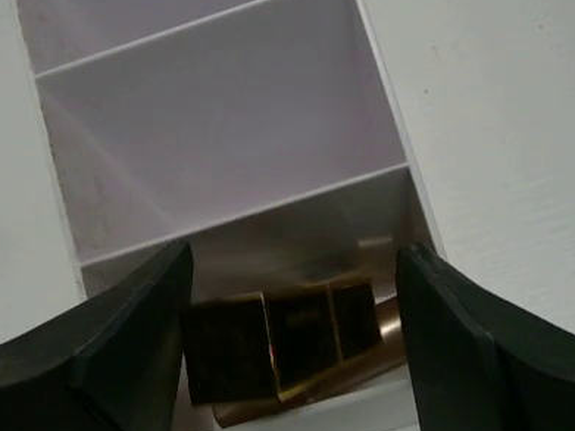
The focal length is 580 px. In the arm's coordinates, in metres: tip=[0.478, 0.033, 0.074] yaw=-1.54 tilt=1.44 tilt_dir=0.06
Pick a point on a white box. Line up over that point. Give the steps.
White box: at (191, 36)
Going straight down, the gripper lands at: (350, 351)
Error right in the picture ≈ -0.022 m
Error up in the picture ≈ 0.058 m
Picture right, in the arm's axes = (cos(yaw), sin(yaw)) = (cos(-1.54), sin(-1.54)) = (0.031, -1.000)
Picture up, in the arm's axes = (-sin(yaw), cos(yaw)) = (1.000, 0.031)
Move = error right × picture right + error up × picture up = -0.022 × (0.031, -1.000) + 0.058 × (1.000, 0.031) = (0.057, 0.024) m
Goal = tip + move = (0.478, 0.033) + (0.057, 0.024) = (0.535, 0.057) m
Length of the move = √(0.057² + 0.024²) = 0.062 m
Lined up before the move (within 0.02 m)? 0.062 ≥ 0.02, so no
